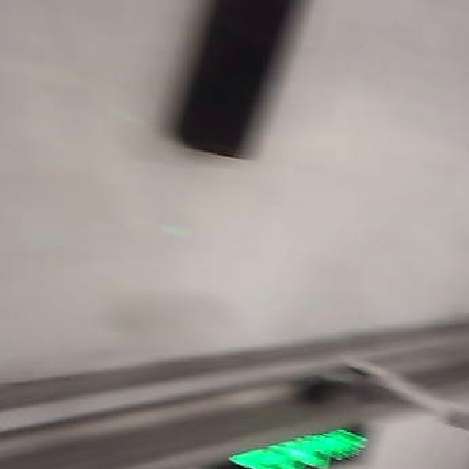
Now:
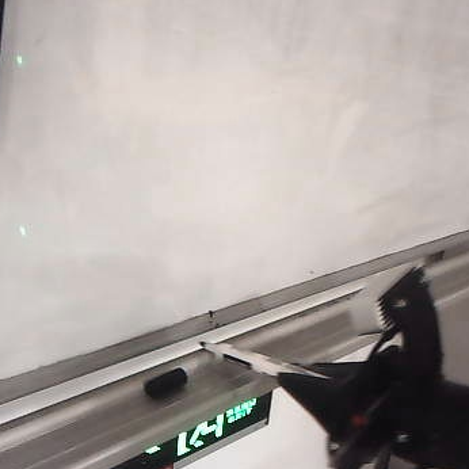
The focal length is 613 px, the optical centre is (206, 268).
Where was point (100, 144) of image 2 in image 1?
[321, 172]
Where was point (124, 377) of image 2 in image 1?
[290, 378]
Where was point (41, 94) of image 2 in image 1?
[289, 125]
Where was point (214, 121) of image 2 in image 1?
[413, 164]
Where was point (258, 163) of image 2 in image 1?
[441, 206]
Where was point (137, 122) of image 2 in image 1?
[353, 157]
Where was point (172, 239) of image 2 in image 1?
[356, 262]
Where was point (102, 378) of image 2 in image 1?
[273, 375]
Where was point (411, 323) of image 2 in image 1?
moved
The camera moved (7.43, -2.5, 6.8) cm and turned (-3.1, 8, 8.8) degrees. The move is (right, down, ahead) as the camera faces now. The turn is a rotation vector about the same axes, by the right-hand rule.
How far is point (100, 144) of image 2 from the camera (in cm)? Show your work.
In image 1: (321, 172)
Lens distortion: small
With the camera's turn undone = (321, 172) rotated by (3.1, -8, -8.8) degrees = (217, 129)
Shift in x = 217 − 100 = 117 px
Pixels from centre = 217 − 206 = 11 px
Depth = (focal length × move right − pixels from centre × move ahead) / shift = (613 × 7.43 − 11 × 6.8) / 117 = (4554.59 − 74.8) / 117 = 4479.79 / 117 = 38.3 cm
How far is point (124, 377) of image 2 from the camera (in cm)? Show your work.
In image 1: (290, 378)
Lens distortion: small
With the camera's turn undone = (290, 378) rotated by (3.1, -8, -8.8) degrees = (217, 336)
Shift in x = 217 − 124 = 93 px
Pixels from centre = 217 − 206 = 11 px
Depth = (focal length × move right − pixels from centre × move ahead) / shift = (613 × 7.43 − 11 × 6.8) / 93 = (4554.59 − 74.8) / 93 = 4479.79 / 93 = 48.2 cm
